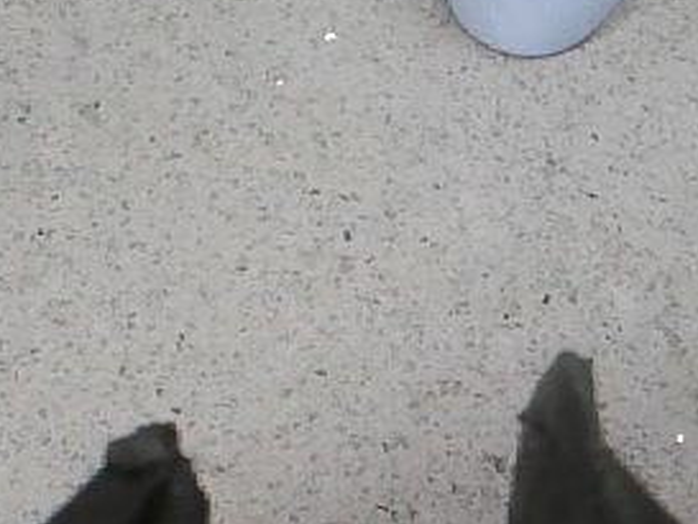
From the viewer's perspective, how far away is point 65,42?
0.406 meters

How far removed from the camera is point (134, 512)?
0.319 ft

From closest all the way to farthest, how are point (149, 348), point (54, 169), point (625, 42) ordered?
1. point (149, 348)
2. point (54, 169)
3. point (625, 42)

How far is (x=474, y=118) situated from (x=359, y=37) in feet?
0.157

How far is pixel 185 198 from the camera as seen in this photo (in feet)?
1.252

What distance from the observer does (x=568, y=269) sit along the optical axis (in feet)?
1.226

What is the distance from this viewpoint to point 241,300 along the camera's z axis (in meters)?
0.367

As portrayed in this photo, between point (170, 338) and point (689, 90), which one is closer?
point (170, 338)

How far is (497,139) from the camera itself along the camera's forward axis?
0.393 metres

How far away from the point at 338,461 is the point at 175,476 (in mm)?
241

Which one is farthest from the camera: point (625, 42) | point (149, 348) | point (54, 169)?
point (625, 42)

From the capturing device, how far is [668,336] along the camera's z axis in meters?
0.365

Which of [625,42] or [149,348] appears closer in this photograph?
[149,348]

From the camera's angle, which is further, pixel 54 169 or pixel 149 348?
pixel 54 169

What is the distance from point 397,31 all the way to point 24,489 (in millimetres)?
185

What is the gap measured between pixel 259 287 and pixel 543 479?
0.255 m

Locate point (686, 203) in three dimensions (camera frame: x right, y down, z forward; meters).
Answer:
(0.104, -0.018, 0.384)

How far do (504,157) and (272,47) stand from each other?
84mm

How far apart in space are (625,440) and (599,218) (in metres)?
0.070

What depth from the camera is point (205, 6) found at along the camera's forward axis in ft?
1.355

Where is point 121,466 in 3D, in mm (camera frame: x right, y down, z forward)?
(-19, 17, 104)

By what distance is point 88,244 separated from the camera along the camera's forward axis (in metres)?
0.374

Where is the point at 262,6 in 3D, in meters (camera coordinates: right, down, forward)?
(-0.029, -0.085, 0.414)
